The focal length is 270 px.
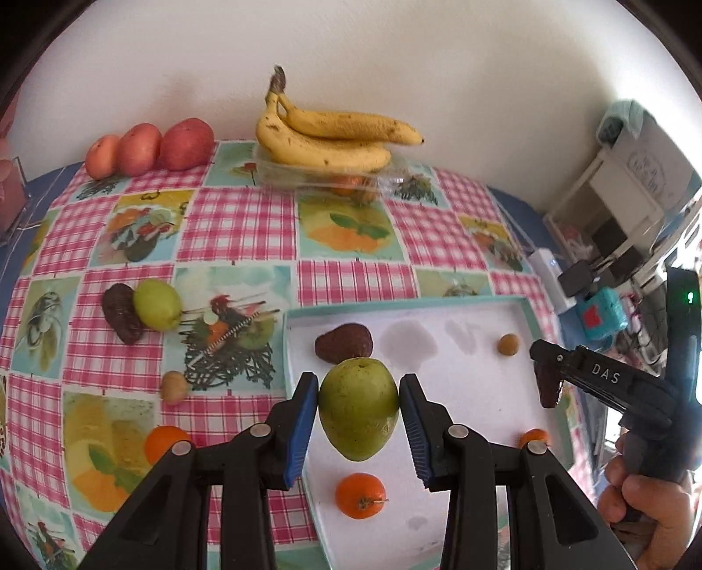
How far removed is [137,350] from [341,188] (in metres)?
0.278

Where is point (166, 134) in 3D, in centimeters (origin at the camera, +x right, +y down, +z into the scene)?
(-24.4, -22.5, 22.9)

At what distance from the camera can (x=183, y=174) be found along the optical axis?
0.893ft

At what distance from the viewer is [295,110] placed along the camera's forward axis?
0.781ft

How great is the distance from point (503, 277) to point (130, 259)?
44.6 cm

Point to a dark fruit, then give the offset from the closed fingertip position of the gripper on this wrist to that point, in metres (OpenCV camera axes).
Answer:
(345,344), offset (-0.008, -0.008, 0.068)

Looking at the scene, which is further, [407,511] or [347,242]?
[347,242]

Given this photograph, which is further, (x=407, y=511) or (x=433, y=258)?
(x=433, y=258)

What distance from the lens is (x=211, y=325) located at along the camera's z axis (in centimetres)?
20.2

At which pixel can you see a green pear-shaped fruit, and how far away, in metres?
[358, 421], 0.102 metres

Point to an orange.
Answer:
[165,443]

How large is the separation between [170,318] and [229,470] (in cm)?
16.1

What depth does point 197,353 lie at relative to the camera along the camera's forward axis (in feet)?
0.616

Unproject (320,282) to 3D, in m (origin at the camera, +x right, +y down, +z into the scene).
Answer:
(-0.032, -0.024, 0.246)

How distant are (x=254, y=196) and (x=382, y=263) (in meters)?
0.169

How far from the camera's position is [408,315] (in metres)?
0.252

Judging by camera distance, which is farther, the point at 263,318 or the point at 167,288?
the point at 263,318

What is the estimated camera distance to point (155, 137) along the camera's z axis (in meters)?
0.230

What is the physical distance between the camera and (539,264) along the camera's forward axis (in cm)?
37.5

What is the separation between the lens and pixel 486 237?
37.3cm

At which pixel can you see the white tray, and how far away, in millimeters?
(478, 395), 237 millimeters
